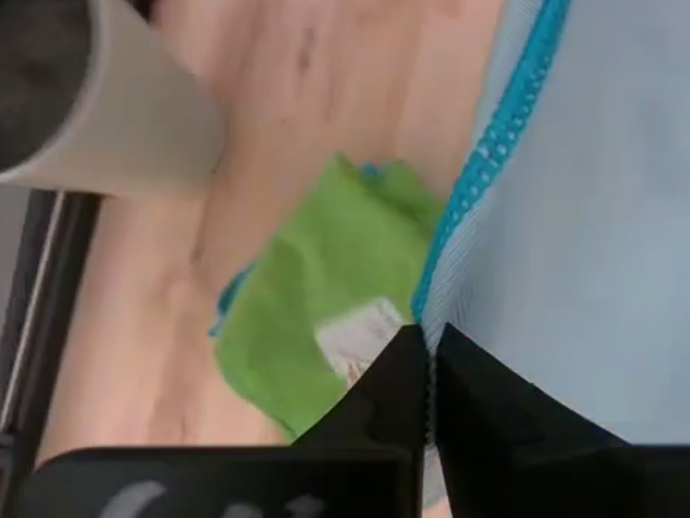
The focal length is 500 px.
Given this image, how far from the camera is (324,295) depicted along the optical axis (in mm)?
302

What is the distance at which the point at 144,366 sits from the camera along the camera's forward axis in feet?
1.277

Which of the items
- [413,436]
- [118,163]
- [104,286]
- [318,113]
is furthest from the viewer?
[104,286]

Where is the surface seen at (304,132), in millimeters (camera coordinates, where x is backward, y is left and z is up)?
(-352, 28, 88)

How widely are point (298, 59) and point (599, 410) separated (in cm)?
30.1

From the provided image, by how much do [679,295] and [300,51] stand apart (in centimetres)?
28.9

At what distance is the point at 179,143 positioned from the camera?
13.48 inches

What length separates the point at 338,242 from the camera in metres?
0.298

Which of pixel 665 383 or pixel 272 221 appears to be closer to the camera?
pixel 665 383

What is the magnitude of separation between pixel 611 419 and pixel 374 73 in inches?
10.30

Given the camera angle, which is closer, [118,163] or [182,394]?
[118,163]

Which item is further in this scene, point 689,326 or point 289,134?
point 289,134

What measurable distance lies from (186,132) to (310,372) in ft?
0.588

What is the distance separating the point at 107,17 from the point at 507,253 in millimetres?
247

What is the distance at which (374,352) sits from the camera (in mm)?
291

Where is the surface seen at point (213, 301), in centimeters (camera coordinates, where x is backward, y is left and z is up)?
(-37.1, 9.5, -3.1)

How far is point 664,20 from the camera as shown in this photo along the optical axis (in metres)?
0.278

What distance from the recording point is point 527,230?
0.971ft

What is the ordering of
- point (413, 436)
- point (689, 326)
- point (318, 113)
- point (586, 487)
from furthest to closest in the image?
1. point (318, 113)
2. point (689, 326)
3. point (413, 436)
4. point (586, 487)

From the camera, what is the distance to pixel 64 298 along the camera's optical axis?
41.2 centimetres

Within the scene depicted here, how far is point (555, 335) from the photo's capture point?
29.0 centimetres

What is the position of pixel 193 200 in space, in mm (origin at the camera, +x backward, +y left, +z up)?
(-382, 113, 43)

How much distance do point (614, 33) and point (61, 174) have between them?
32.4 centimetres
